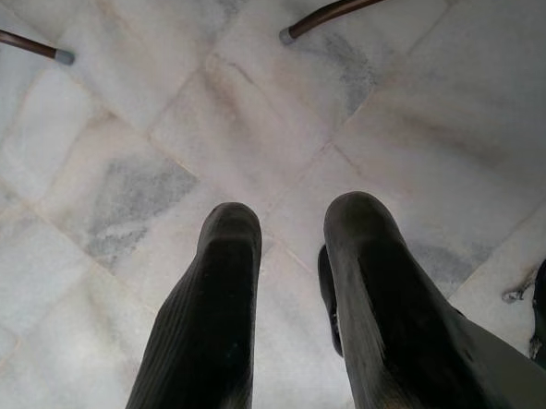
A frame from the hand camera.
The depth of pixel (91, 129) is 28 in.
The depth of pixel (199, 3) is 27 in.
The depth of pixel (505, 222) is 25 in.
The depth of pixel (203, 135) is 27 in.
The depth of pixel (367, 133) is 26 in.
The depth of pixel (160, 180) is 28 in.
